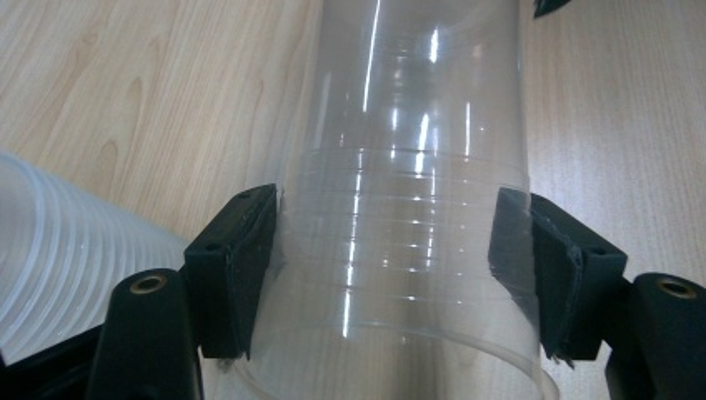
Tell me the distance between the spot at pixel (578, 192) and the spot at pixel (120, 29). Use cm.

32.8 centimetres

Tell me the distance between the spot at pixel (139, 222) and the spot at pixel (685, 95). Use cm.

26.6 centimetres

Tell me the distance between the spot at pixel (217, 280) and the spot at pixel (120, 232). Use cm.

8.4 centimetres

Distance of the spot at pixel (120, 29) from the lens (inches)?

10.8 inches

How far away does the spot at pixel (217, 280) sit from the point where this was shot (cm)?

7.3 centimetres

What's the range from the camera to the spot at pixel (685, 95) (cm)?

17.9 centimetres

